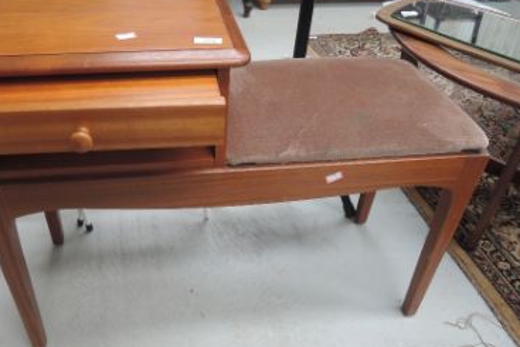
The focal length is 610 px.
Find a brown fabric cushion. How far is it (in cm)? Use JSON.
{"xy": [340, 112], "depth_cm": 103.9}
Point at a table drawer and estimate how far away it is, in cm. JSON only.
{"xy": [80, 115], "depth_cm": 81.4}
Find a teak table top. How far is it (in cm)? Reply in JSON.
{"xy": [88, 29], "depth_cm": 91.4}
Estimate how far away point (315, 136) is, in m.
0.99
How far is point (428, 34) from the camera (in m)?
1.39
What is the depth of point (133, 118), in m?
0.82
